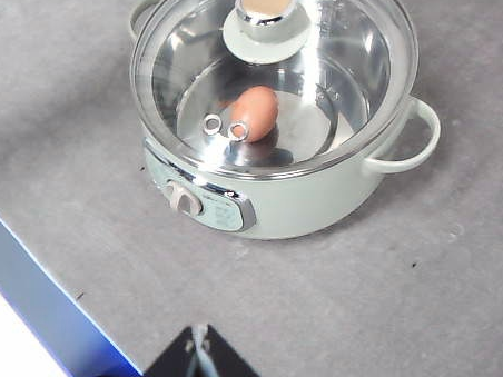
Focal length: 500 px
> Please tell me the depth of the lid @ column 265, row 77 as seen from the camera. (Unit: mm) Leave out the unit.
536
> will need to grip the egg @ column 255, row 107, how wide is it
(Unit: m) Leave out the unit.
0.044
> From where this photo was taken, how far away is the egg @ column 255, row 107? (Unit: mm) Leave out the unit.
458
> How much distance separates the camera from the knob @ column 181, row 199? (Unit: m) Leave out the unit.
0.431
